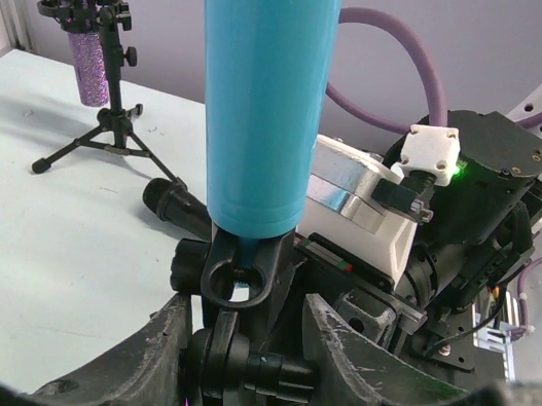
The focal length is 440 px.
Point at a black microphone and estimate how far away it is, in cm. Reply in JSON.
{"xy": [175, 206], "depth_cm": 52.2}
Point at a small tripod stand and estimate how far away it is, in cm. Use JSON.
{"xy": [112, 20], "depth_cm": 47.6}
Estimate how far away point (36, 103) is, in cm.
67.0
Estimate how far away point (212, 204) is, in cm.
13.5
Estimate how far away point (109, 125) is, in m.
0.570
